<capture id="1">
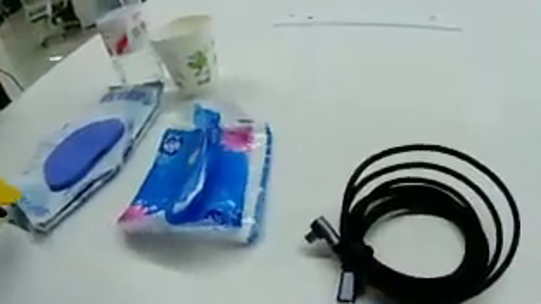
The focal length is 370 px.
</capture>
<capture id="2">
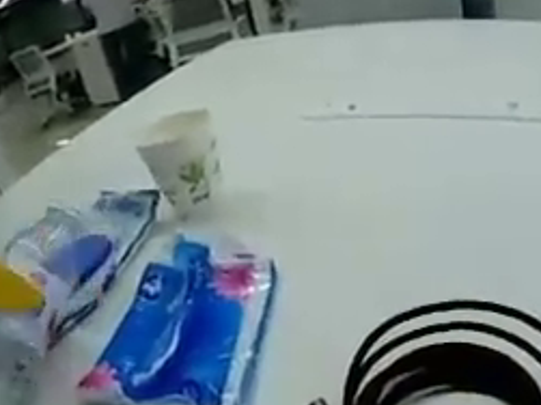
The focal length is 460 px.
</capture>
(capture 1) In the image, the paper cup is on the left.
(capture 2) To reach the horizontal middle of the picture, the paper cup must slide right.
